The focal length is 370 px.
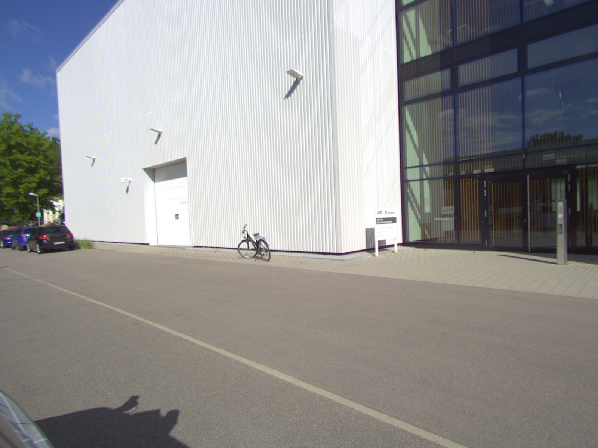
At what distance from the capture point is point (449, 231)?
617 inches

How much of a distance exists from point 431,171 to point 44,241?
2020cm

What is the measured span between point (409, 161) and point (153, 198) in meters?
14.9

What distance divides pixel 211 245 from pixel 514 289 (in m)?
13.0

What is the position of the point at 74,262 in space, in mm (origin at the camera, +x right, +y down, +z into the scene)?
(-9500, 1585, 15995)

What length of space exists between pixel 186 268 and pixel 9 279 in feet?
18.1

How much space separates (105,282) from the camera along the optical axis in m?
9.97

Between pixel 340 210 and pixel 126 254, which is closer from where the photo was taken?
pixel 340 210

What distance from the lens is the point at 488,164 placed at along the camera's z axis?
2897 centimetres

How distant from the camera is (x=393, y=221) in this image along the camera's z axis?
1245 cm

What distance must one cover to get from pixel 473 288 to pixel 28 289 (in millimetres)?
10341

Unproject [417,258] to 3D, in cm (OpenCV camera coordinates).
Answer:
(345, 99, 1077)

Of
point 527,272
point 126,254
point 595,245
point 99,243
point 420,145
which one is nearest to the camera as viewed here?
point 527,272

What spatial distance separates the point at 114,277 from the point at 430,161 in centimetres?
1110

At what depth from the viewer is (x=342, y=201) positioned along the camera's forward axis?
38.3ft

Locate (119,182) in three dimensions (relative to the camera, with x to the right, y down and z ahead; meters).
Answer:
(-11.58, -2.61, 24.25)

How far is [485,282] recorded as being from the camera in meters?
7.22

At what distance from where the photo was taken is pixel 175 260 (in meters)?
14.1

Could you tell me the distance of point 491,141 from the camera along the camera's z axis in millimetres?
12025

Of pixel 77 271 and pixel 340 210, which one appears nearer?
pixel 340 210

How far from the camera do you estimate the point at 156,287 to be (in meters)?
8.70

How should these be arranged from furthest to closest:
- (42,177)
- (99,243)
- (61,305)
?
(42,177) > (99,243) > (61,305)
